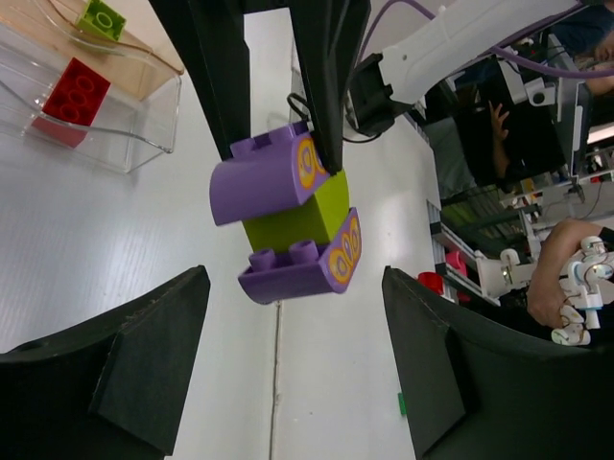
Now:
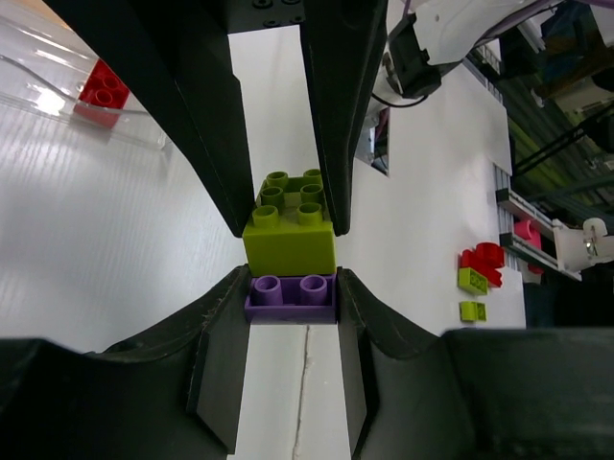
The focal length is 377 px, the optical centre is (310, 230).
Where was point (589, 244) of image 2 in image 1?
[505, 273]
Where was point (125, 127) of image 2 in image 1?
[88, 147]
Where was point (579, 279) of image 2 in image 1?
[498, 304]
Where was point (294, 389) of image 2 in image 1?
[263, 429]
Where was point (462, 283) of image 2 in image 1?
hidden
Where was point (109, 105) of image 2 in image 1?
[75, 122]
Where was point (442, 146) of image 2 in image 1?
[385, 181]
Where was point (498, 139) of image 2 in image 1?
[428, 177]
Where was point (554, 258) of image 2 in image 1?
[479, 285]
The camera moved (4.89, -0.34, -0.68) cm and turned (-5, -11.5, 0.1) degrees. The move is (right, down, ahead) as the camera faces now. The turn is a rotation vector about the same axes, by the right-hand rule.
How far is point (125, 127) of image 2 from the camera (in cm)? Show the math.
Same point in image 1: (88, 147)
Lens distortion: small
Without the rotation = (88, 147) rotated by (5, 11.5, -0.1) degrees = (177, 121)
Parallax in x = 177 - 125 = 52 px
Pixels from centre = 177 - 310 = -133 px
Depth = (focal length · move right - pixels from centre · move ahead) / parallax = (377 · 4.89 - (-133) · (-0.68)) / 52 = (1843.53 - 90.44) / 52 = 1753.09 / 52 = 33.7 cm
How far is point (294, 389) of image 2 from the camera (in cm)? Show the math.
Same point in image 1: (263, 429)
Lens distortion: small
Without the rotation = (263, 429) rotated by (5, 11.5, -0.1) degrees = (340, 388)
Parallax in x = 340 - 294 = 46 px
Pixels from centre = 340 - 310 = 30 px
Depth = (focal length · move right - pixels from centre · move ahead) / parallax = (377 · 4.89 - 30 · (-0.68)) / 46 = (1843.53 - (-20.4)) / 46 = 1863.93 / 46 = 40.5 cm
